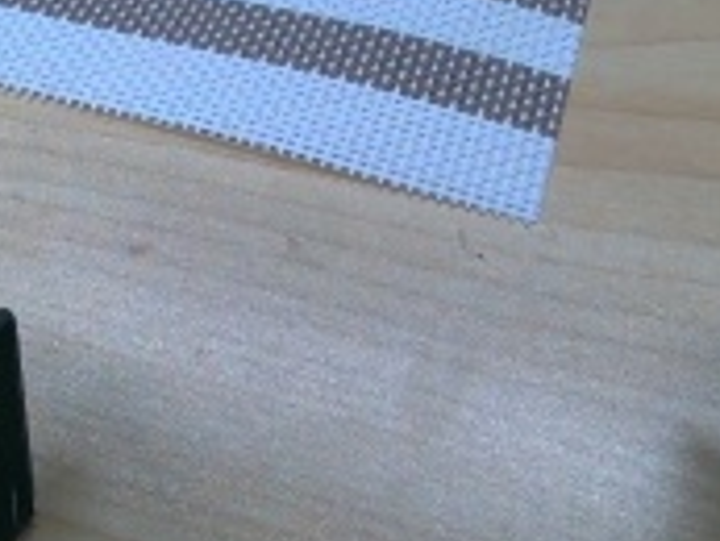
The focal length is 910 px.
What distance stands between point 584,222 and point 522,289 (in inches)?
0.54

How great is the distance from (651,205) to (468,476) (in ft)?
0.152

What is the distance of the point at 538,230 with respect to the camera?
121mm

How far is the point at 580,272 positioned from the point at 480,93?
31 millimetres

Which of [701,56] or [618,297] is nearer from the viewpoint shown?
[618,297]

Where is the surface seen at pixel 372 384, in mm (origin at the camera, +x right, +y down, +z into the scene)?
(1, 14, 109)

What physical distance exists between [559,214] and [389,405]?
0.036 m

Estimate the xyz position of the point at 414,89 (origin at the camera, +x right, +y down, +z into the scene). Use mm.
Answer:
(8, -26, 132)

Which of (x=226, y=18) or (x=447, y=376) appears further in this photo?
(x=226, y=18)

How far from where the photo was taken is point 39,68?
131 mm

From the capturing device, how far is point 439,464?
104 mm

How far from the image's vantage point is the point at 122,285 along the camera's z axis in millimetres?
114

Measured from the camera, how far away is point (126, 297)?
0.114m

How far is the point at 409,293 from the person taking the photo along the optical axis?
0.379 feet

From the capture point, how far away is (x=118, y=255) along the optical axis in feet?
0.382

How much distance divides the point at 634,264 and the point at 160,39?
7.5cm

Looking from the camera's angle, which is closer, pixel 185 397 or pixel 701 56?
pixel 185 397

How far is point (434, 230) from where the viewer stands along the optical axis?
120 millimetres

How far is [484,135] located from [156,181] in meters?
0.046

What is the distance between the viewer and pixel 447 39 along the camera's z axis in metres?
0.137

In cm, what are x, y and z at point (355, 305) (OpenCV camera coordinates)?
(-0.1, 0.5, 11.4)
